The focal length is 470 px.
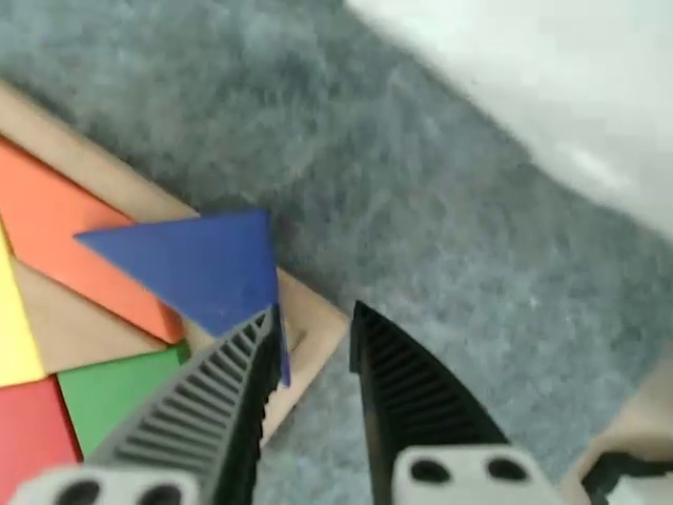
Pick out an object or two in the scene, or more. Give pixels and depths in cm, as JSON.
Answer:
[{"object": "blue triangle", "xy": [195, 264], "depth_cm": 13.0}]

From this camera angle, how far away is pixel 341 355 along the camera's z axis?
14.4 centimetres

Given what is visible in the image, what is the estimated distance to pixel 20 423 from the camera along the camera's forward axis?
0.458 feet

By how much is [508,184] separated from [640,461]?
99 mm

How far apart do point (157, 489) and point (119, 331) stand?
76 millimetres

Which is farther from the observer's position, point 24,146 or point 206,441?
point 24,146

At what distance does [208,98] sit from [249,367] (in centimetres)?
7.5

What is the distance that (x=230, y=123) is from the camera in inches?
5.15

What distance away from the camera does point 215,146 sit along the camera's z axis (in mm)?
132

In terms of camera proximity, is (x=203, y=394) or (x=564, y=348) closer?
(x=203, y=394)

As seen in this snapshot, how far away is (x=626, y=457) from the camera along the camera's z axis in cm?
14.9

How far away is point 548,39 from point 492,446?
0.337ft

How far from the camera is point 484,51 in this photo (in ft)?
0.409

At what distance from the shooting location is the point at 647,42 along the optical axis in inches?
4.84

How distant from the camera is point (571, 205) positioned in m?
0.132

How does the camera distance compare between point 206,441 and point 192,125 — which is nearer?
point 206,441

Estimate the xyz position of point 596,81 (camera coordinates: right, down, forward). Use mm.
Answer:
(69, -46, 126)

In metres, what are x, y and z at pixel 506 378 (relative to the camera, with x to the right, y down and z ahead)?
(0.052, 0.037, 0.144)
